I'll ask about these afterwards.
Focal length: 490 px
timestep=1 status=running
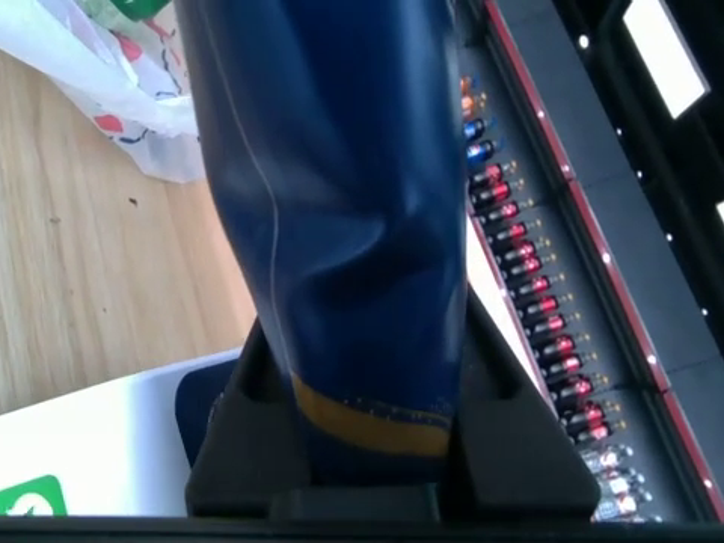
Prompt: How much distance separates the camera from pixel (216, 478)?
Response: 0.07 m

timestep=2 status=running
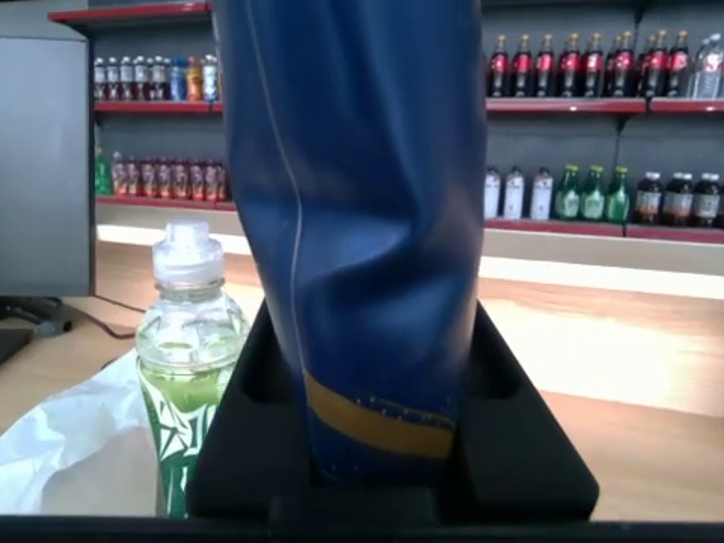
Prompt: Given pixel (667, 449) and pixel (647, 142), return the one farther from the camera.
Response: pixel (647, 142)

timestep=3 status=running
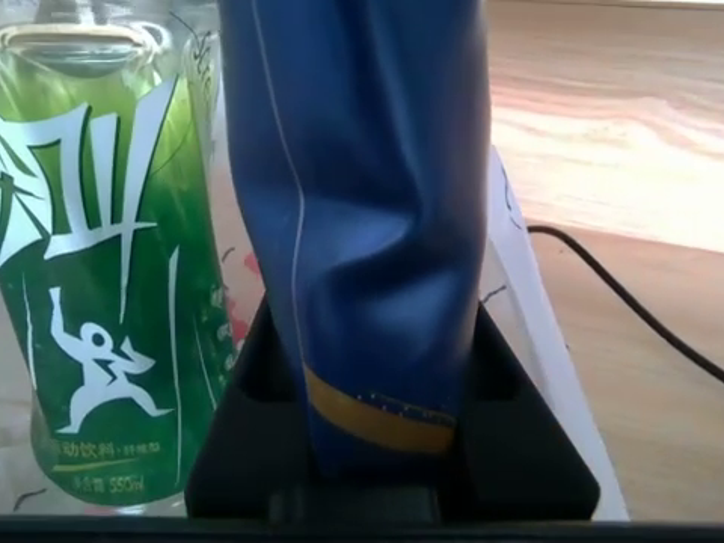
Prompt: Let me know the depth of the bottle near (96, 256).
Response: 0.12 m

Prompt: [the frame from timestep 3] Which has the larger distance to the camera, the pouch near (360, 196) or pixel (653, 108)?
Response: pixel (653, 108)

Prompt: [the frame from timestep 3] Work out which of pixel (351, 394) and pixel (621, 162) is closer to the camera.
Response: pixel (351, 394)

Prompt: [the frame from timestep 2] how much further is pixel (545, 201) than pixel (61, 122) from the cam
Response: 1.37 m

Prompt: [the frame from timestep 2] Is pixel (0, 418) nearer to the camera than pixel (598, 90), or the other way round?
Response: pixel (0, 418)

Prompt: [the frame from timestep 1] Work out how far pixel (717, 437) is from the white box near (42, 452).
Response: 2.30 m

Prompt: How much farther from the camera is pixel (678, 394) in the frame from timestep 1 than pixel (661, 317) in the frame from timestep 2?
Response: 1.33 m

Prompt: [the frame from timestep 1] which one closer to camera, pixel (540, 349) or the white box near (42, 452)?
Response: the white box near (42, 452)

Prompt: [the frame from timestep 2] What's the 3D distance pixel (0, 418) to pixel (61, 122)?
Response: 0.34 m

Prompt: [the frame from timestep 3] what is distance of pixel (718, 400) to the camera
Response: 0.27 m

